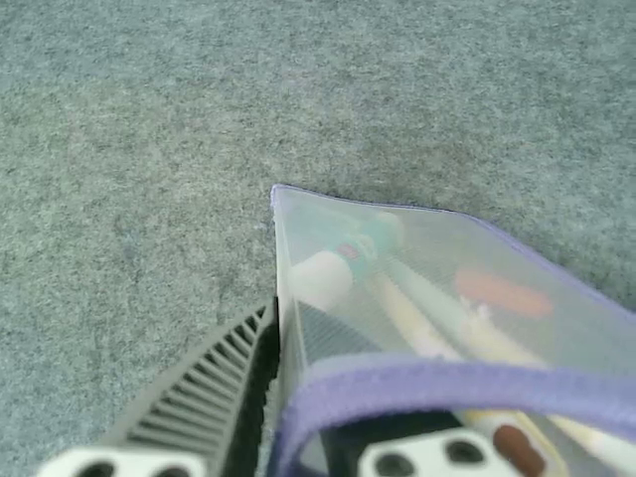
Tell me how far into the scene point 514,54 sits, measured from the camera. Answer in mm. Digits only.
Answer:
325
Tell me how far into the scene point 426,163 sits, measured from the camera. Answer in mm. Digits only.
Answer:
298
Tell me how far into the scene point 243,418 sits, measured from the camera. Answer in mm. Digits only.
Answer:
90
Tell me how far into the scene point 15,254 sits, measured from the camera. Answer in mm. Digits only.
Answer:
270
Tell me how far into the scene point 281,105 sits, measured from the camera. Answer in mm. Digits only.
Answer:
306
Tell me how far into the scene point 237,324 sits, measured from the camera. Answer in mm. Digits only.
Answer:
121
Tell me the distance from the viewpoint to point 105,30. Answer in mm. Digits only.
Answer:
317
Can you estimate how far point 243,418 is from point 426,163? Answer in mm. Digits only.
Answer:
242
